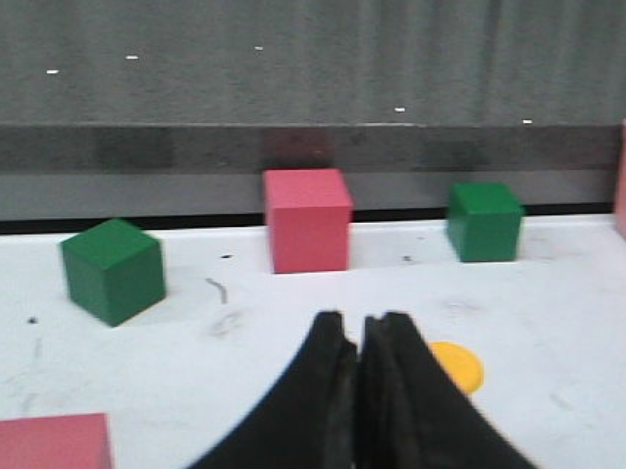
What's the range from the camera to pixel <483, 260>?
58.1 centimetres
What's the range from the camera to pixel <291, 283>?
54.9 centimetres
What's the range from the camera to pixel <403, 408>?
8.5 centimetres
What's the range from the camera to pixel <345, 257>?
55.9 centimetres
What's the range from the camera to pixel <578, 274>?
57.0 centimetres
What's the range from the camera to pixel <568, 222>?
64.2 centimetres
